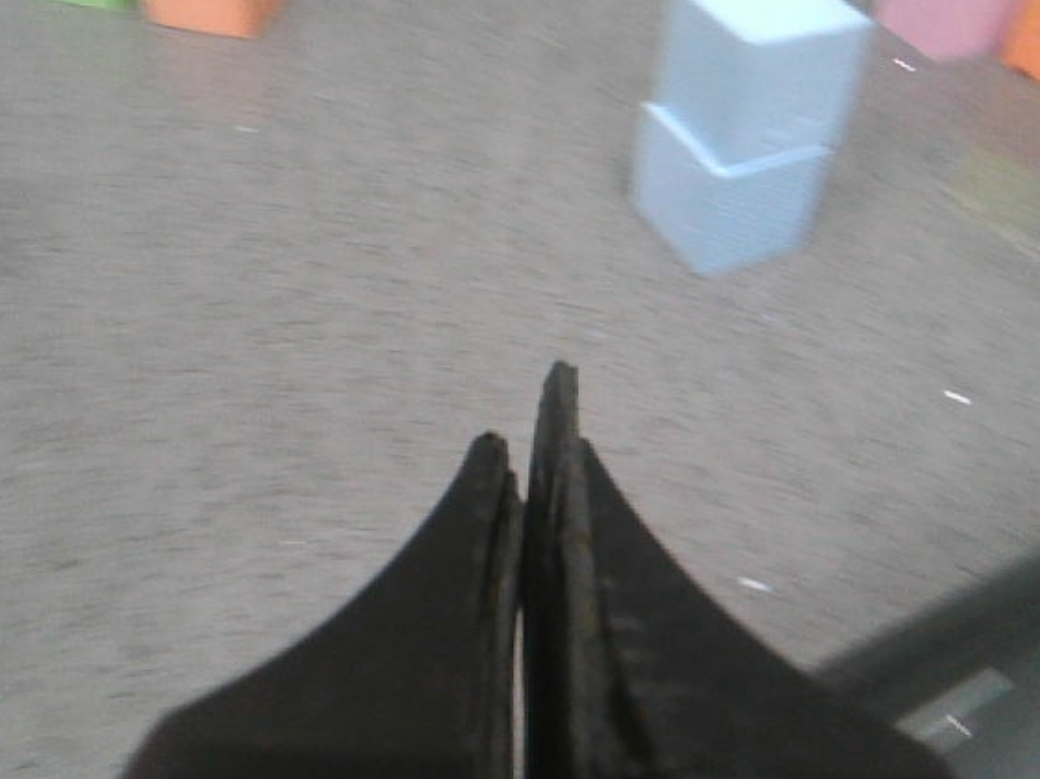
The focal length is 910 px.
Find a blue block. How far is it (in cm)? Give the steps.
Position in the image: (727, 216)
Edge pixels: (634, 178), (810, 223)
Apparent size = sqrt((810 - 634)^2 + (223 - 178)^2) = 182 px
Actual size: about 8.8 cm
Depth = focal length * actual size / apparent size = 910 * 8.8 / 182 = 44.0 cm
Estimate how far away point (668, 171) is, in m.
0.43
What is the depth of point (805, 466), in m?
0.35
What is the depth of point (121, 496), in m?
0.32
